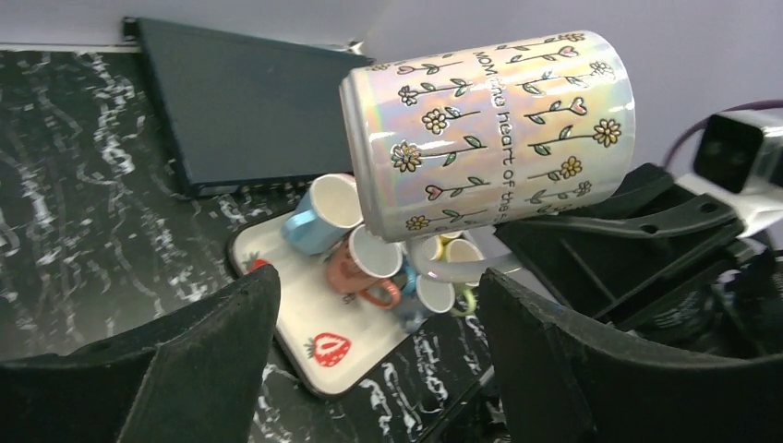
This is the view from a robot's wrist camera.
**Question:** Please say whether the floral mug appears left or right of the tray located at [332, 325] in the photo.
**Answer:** Right

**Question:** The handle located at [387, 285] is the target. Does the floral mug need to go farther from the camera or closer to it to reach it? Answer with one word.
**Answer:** Farther

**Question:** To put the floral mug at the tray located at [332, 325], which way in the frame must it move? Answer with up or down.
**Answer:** Down

